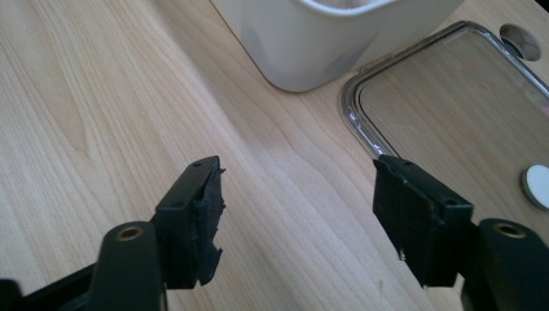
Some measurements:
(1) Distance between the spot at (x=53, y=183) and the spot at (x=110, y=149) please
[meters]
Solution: 0.032 meters
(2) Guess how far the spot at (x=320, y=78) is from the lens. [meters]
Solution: 0.189 meters
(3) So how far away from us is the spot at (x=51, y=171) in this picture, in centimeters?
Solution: 14.9 centimeters
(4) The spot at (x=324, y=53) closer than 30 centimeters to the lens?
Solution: Yes
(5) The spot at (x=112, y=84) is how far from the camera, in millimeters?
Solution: 175 millimeters
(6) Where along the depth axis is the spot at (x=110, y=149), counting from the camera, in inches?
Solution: 6.3 inches
